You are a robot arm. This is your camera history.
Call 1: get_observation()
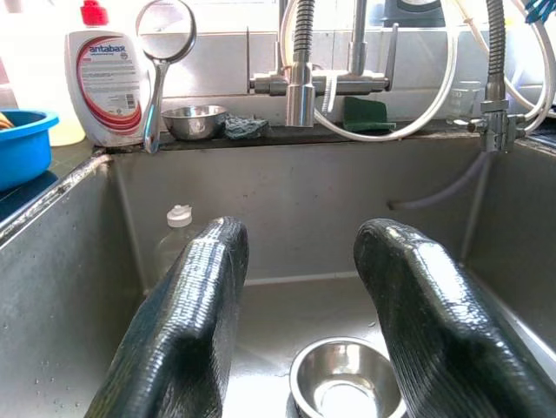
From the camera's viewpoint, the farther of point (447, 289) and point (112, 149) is point (112, 149).
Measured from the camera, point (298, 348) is 43.6 cm away.
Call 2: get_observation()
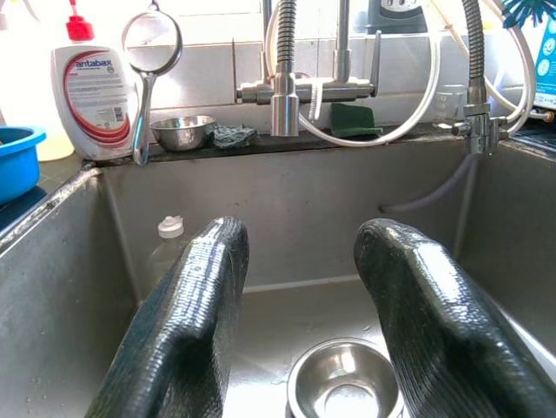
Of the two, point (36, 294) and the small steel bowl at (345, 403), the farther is the small steel bowl at (345, 403).
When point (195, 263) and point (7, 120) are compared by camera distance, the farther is point (7, 120).
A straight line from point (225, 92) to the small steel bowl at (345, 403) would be 40.7 cm long.
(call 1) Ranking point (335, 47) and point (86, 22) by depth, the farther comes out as point (335, 47).
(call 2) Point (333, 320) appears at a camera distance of 48.5 cm.
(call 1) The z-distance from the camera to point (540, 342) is 42.6 cm.
